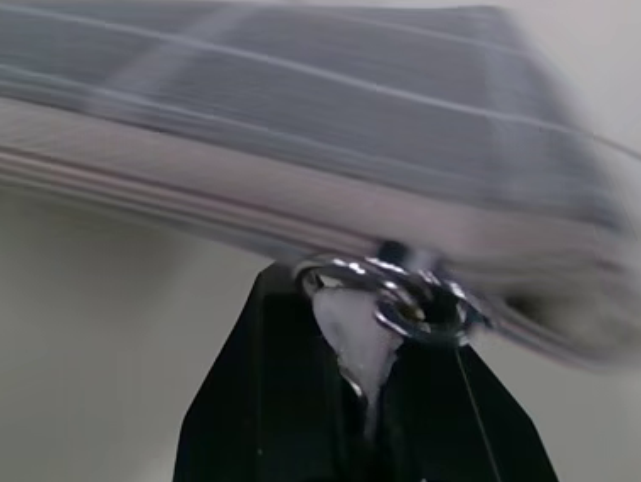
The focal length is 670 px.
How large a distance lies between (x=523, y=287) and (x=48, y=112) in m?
0.060

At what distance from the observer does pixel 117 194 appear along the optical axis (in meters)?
0.077

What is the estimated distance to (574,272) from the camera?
8.1 cm

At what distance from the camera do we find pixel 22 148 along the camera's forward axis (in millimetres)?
76

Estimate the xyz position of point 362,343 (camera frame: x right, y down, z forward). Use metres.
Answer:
(0.004, 0.011, 0.072)

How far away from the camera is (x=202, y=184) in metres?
0.077

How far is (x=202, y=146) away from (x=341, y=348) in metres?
0.029

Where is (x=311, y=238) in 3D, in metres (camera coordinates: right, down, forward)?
(-0.001, 0.000, 0.077)

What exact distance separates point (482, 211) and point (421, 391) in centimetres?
2.4

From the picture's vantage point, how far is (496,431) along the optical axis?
2.64 inches

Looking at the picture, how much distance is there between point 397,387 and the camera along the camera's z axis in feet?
0.223

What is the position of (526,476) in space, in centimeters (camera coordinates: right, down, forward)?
(1.9, 2.2, 6.4)

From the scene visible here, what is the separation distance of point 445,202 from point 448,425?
0.085 ft

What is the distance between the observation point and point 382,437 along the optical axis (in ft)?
0.219

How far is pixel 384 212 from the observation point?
0.078 m

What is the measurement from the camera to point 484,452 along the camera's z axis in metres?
0.065
